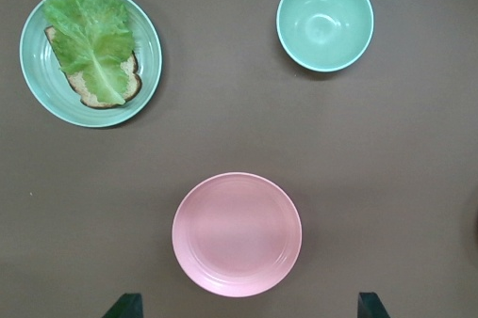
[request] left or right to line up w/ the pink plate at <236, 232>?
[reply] left
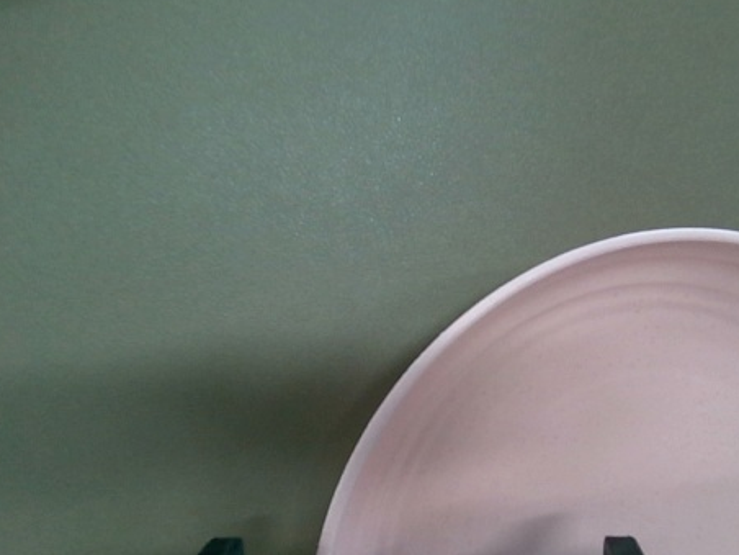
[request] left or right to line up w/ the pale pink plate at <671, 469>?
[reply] right
